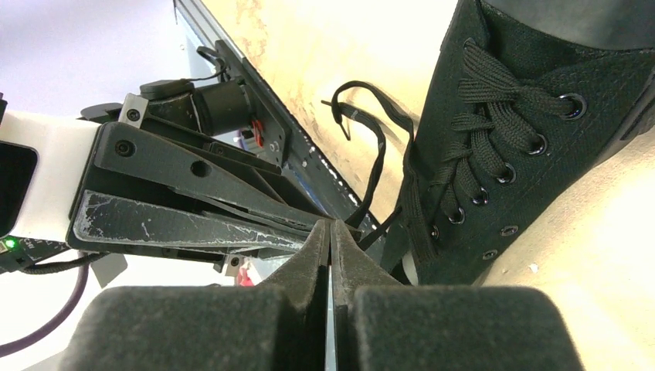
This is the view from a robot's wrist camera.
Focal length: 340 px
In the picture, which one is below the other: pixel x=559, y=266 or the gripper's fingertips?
Pixel x=559, y=266
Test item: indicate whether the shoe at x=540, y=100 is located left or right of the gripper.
Right
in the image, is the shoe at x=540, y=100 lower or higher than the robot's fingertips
Higher
